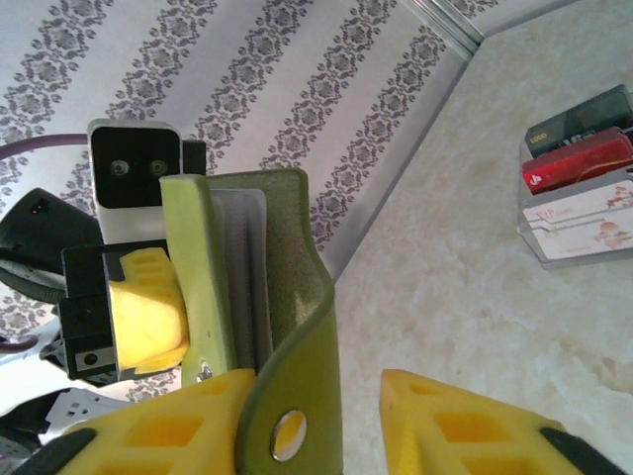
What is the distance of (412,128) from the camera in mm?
806

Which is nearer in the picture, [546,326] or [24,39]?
[546,326]

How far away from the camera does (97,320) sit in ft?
0.63

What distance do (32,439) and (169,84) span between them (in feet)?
1.82

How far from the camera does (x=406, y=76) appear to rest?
779 mm

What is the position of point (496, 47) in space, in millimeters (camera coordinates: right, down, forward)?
(316, -342, 678)

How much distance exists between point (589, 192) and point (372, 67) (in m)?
0.55

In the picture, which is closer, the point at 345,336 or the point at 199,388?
the point at 199,388

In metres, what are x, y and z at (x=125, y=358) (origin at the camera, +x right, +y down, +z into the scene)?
(-0.072, 0.044, 0.145)

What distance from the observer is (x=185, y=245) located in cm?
11.2

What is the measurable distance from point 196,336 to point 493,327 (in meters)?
0.35

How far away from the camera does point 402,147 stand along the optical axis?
2.655 ft

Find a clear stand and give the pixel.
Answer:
(534, 233)

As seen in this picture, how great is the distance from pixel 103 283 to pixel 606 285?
369mm

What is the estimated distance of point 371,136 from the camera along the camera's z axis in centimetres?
78.9

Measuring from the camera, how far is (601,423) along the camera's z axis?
27.5 cm

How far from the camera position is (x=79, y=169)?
2.178 feet

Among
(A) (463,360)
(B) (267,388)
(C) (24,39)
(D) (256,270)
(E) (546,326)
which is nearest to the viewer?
(B) (267,388)
